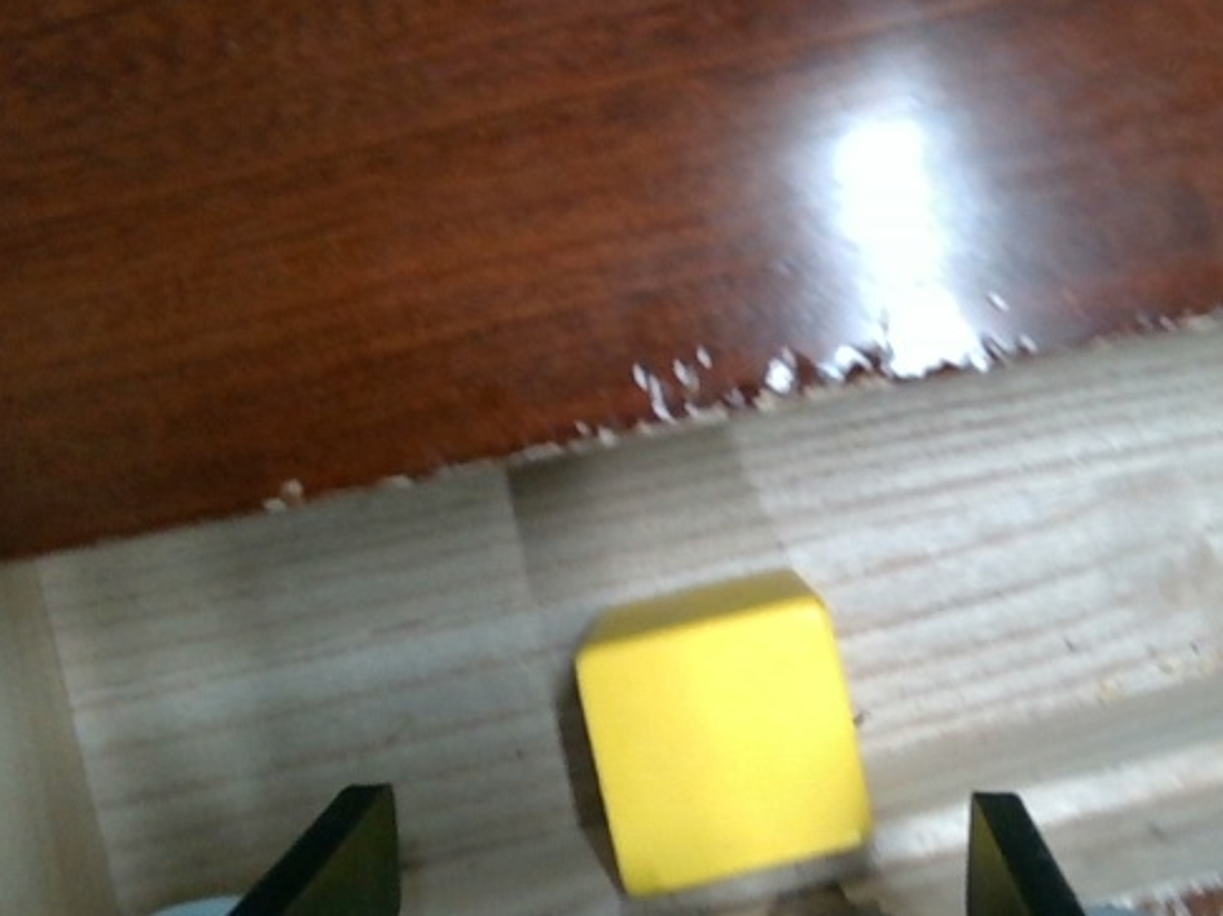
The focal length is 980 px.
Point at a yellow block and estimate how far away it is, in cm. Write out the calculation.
Location: (713, 685)
Edges: (596, 760), (849, 702)
Span in pixels = √((849 - 596)² + (760 - 702)²) = 260 px
Physical span ≈ 5.0 cm
Depth = focal length · physical span / span in pixels = 980 · 5.0 / 260 = 18.8 cm
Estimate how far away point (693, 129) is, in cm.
14.8
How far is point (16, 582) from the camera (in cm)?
21.4
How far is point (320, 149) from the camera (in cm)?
14.5
